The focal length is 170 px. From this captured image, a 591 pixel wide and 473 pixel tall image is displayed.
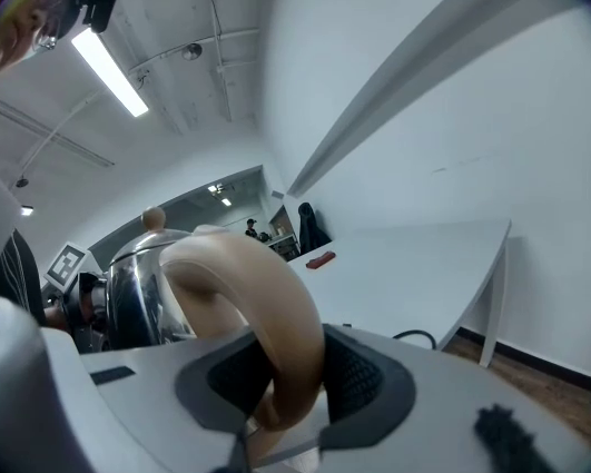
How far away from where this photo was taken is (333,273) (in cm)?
64.0

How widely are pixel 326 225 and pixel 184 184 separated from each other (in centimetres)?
240.4

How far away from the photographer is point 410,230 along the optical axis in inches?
28.84

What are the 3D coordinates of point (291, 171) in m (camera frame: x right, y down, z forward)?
(-0.060, -0.845, 2.118)

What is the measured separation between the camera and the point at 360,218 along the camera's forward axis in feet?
4.613

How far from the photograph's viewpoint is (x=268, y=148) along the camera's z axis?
8.672 feet

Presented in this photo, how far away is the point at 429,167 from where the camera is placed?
647 millimetres

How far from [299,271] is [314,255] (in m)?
0.231

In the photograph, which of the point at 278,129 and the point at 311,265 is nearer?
the point at 311,265

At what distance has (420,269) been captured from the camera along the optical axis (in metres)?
0.387

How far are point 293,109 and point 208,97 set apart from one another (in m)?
1.886

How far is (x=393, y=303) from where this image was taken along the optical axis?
1.051ft

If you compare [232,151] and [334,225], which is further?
[232,151]

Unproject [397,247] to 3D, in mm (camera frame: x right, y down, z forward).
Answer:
(406, 43, 604)

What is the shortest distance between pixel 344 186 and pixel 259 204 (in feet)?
12.487

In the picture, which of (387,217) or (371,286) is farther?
(387,217)

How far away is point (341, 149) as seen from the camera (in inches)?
48.82
